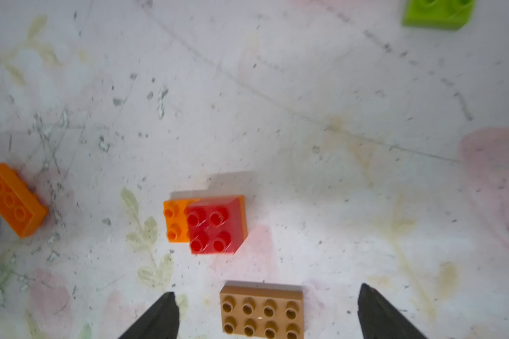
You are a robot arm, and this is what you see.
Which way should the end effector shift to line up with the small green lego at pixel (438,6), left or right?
Right, judging by the image.
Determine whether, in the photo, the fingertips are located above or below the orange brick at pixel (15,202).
In the photo, the fingertips are below the orange brick at pixel (15,202).
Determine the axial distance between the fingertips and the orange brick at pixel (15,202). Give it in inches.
Roughly 4 inches ahead of the tips.
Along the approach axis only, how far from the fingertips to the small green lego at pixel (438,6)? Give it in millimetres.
It's 84 millimetres.
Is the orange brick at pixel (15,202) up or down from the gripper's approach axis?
In the tool frame, pointing straight at the orange brick at pixel (15,202) requires the gripper to move down.
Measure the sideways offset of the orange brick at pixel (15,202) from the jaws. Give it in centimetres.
Looks like 23 centimetres to the left.
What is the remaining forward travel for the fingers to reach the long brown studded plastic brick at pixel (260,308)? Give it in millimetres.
It's 44 millimetres.
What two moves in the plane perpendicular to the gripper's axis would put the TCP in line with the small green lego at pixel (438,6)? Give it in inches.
It's 4 inches to the right and 4 inches up.
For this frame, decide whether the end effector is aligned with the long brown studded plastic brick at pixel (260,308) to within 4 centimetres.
no
